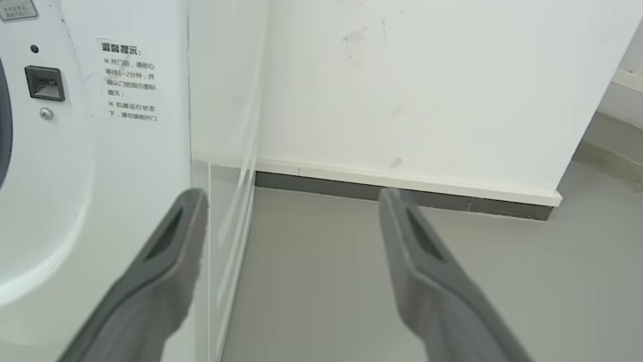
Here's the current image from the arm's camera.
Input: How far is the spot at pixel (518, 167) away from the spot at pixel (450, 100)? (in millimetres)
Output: 229
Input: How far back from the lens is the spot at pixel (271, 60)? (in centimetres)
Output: 85.2
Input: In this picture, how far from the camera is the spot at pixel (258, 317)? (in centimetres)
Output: 72.1
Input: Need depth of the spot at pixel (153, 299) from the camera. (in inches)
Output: 3.1
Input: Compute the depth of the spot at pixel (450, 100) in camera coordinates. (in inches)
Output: 35.2
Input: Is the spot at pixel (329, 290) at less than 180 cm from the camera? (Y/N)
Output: Y
